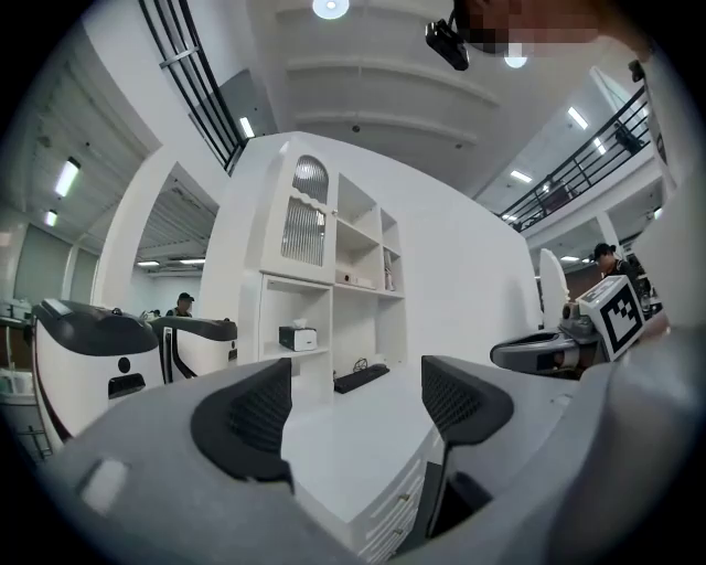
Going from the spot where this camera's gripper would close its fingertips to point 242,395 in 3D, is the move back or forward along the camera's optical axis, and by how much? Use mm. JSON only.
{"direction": "back", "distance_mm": 65}

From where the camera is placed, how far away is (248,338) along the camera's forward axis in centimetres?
44.4

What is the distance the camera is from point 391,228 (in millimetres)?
1336

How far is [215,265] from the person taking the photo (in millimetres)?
1391

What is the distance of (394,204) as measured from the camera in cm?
158.2

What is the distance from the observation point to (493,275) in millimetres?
1455

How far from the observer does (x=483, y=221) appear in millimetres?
1665

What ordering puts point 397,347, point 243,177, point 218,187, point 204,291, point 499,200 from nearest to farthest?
1. point 397,347
2. point 204,291
3. point 218,187
4. point 243,177
5. point 499,200

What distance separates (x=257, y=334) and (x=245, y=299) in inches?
5.83

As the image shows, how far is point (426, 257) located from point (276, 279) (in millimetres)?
1308

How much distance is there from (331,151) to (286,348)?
2.270 metres

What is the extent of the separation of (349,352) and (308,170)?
4.029 ft

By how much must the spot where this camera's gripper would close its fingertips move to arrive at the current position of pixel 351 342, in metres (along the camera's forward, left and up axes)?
(1.162, 0.038, -0.440)

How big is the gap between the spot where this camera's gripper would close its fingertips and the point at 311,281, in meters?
0.523

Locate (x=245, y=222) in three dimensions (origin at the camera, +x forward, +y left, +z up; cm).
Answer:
(150.7, 114.6, 60.9)

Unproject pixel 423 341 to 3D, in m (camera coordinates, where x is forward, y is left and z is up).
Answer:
(1.234, -0.543, -0.489)

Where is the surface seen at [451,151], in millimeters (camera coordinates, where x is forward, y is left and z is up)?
(3680, -2776, 3709)

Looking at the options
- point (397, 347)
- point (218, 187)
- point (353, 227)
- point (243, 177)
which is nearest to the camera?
point (353, 227)

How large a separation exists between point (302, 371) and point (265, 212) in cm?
69.3

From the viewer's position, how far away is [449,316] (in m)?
1.304

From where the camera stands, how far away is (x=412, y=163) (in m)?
4.229

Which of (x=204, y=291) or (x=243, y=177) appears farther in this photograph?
(x=243, y=177)

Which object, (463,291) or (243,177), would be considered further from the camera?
(243,177)

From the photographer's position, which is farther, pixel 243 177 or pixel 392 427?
pixel 243 177

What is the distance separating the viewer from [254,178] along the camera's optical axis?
1.663 meters

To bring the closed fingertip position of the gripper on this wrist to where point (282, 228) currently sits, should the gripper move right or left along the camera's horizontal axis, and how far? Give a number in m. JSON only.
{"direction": "left", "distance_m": 0.250}

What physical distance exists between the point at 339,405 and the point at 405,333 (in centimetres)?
69.1
